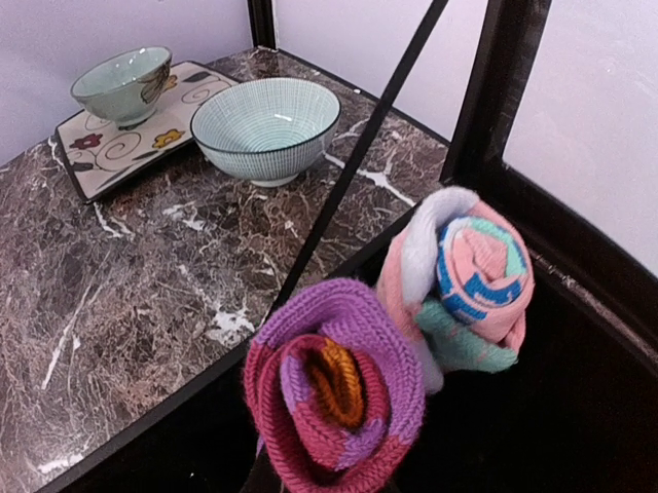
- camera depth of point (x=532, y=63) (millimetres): 108
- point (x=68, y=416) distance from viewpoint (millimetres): 162
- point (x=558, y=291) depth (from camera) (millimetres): 124
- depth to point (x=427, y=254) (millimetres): 105
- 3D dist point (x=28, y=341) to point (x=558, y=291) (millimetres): 326
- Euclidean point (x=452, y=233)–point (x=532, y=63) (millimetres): 79
